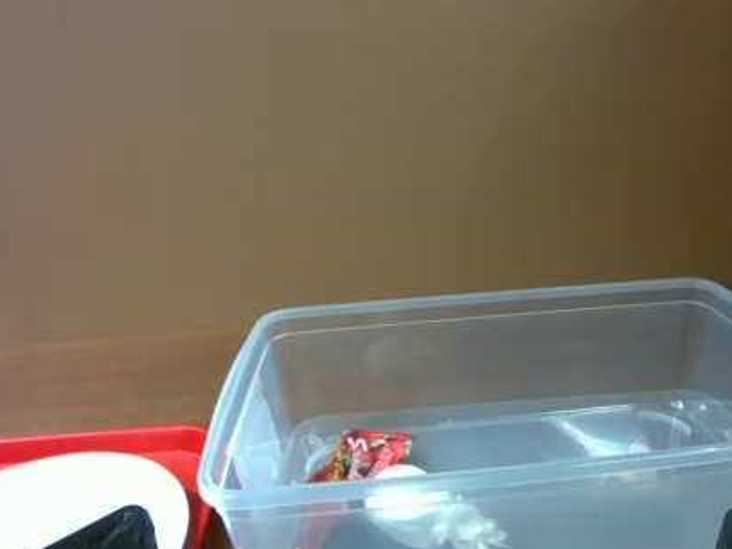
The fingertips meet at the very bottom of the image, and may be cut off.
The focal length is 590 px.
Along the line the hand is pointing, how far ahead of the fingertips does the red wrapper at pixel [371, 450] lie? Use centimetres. 24.7
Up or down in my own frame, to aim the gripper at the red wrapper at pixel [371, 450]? down
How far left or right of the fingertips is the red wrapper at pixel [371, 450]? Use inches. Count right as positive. -1.7
